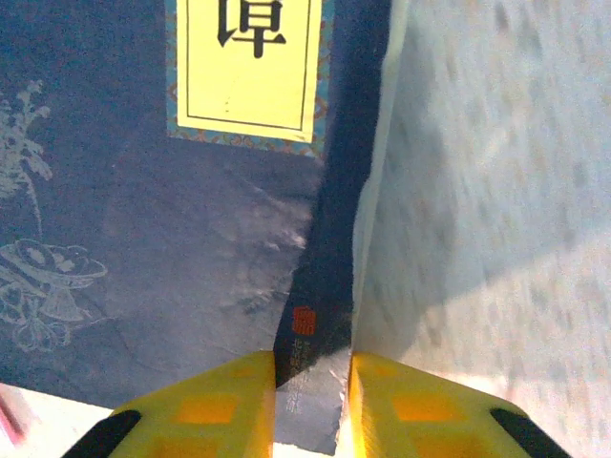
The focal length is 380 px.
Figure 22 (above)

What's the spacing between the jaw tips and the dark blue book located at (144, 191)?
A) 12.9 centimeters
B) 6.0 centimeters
B
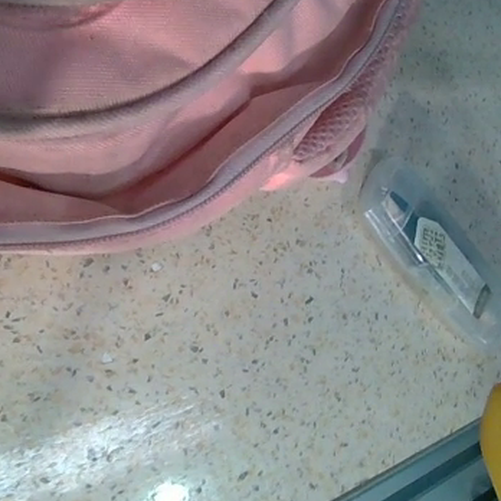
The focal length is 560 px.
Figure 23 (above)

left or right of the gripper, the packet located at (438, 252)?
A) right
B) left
A
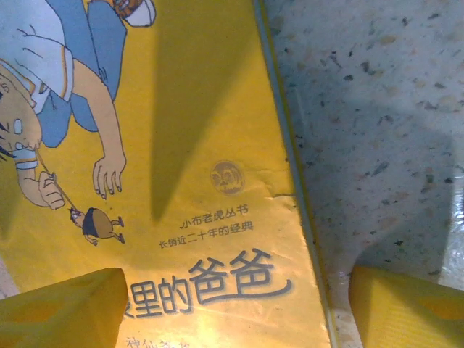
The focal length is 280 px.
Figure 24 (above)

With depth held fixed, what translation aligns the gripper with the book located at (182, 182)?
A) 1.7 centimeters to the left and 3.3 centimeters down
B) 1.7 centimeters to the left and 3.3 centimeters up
B
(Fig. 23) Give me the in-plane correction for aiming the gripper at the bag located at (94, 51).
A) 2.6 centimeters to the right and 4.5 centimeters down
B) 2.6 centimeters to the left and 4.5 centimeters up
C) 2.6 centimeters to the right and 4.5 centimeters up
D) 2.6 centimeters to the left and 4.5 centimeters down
B
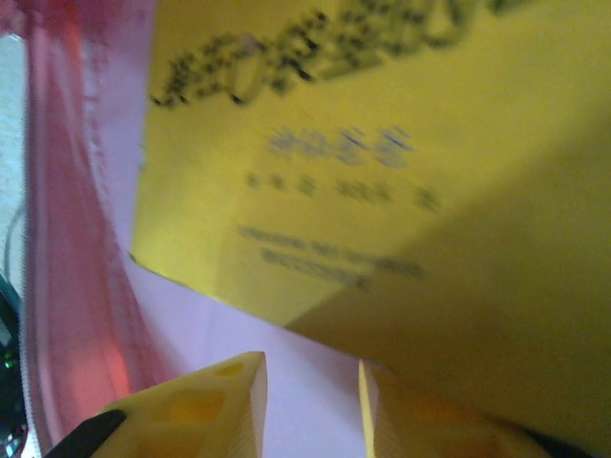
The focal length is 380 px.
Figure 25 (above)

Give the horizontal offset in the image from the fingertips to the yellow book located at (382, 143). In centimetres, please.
1.2 centimeters to the right
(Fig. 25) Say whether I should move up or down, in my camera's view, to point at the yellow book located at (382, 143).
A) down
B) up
B
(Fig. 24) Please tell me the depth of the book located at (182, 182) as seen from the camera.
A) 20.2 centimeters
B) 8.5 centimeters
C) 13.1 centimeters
B
